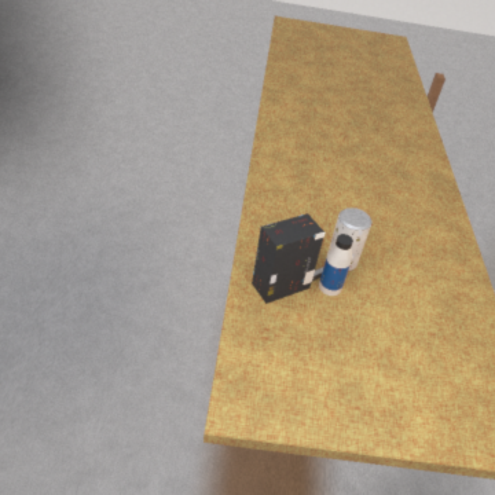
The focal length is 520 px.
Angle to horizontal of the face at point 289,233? ~0 degrees.
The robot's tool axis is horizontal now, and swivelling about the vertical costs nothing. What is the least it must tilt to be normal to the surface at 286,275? ~0 degrees.
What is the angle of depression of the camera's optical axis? ~43 degrees.
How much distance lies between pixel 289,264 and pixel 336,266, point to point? ~0.094 m.
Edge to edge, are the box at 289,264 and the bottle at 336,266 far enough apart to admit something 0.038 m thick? No.
